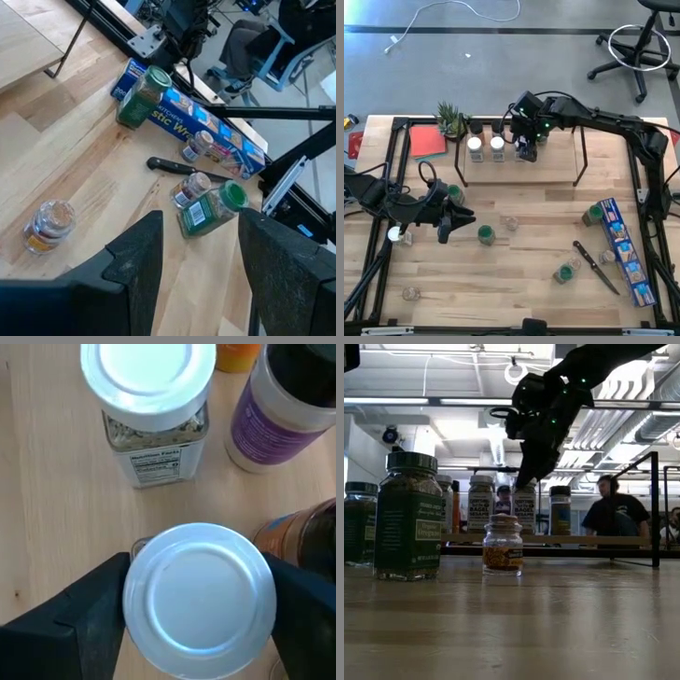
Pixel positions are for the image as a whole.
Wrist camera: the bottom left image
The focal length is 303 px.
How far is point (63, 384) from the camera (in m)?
0.21
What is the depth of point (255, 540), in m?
0.19
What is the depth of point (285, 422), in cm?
12.8
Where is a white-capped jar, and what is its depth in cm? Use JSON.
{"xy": [199, 601], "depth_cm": 8.1}
